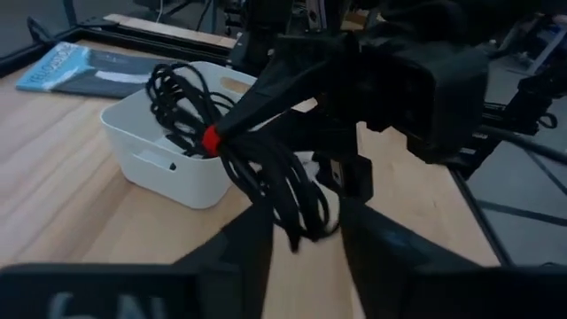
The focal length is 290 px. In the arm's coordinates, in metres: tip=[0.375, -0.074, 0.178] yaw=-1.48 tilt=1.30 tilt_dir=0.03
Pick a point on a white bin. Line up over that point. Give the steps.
White bin: at (193, 182)
Going straight down, the gripper lands: below the image
Error right in the image: about -0.079 m
Error up in the image: about 0.147 m
Image right, in the arm's axes = (cos(yaw), sin(yaw)) = (cos(-1.48), sin(-1.48)) = (0.091, -0.996)
Image up, in the arm's axes = (-sin(yaw), cos(yaw)) = (0.996, 0.091)
Move = error right * image right + error up * image up = -0.079 * (0.091, -0.996) + 0.147 * (0.996, 0.091) = (0.139, 0.092) m
Goal = tip + move = (0.375, -0.074) + (0.139, 0.092) = (0.514, 0.018) m
Length of the move = sqrt(0.139^2 + 0.092^2) = 0.167 m
Already lined up (within 0.02 m)? 0.167 >= 0.02, so no
